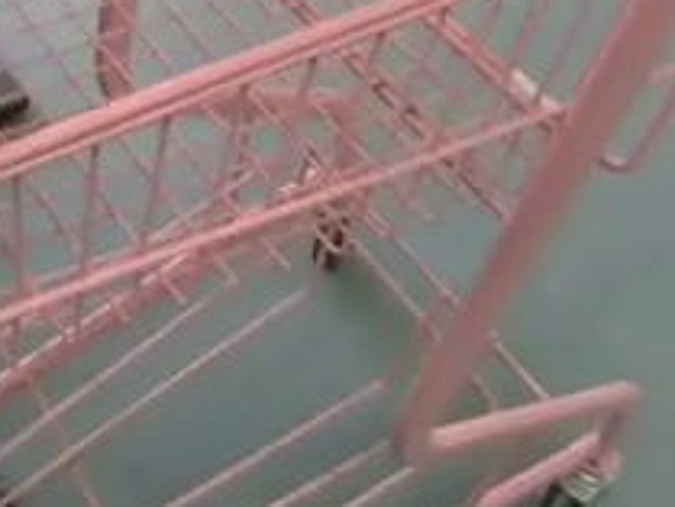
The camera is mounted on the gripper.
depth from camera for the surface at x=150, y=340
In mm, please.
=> The camera is 1029 mm from the surface at x=150, y=340.
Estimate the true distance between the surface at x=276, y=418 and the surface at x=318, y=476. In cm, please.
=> Somewhere around 6.8 cm.
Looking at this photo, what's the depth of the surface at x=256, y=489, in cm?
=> I'd estimate 97.9 cm.
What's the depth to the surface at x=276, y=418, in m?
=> About 1.017 m from the camera.
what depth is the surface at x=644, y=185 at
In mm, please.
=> About 1268 mm from the camera.
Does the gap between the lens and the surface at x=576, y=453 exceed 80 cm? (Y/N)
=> Y
